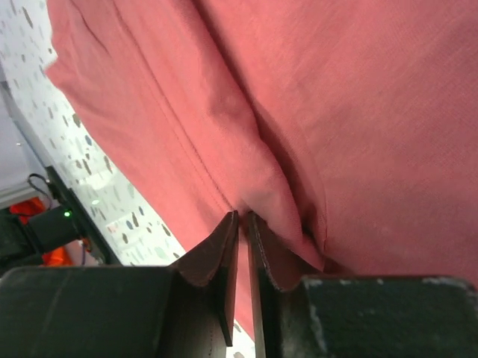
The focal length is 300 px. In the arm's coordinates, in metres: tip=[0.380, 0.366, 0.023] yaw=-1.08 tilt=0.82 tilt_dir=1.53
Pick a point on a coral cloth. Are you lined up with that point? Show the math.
Coral cloth: at (321, 115)
Spot straight below the gripper: (242, 218)
Gap right in the image ≈ 0.037 m
Gap up in the image ≈ 0.060 m
Image right, in the arm's axes = (cos(yaw), sin(yaw)) = (cos(-1.08), sin(-1.08)) = (0.471, -0.882)
Image up, in the arm's axes = (-sin(yaw), cos(yaw)) = (0.882, 0.471)
Move = gap right * image right + gap up * image up = 0.037 * (0.471, -0.882) + 0.060 * (0.882, 0.471) = (0.070, -0.004) m
Goal = tip + move = (0.380, 0.366) + (0.070, -0.004) = (0.450, 0.362) m
Distance to move = sqrt(0.070^2 + (-0.004)^2) = 0.070 m
Lined up (within 0.02 m)? 0.070 >= 0.02, so no
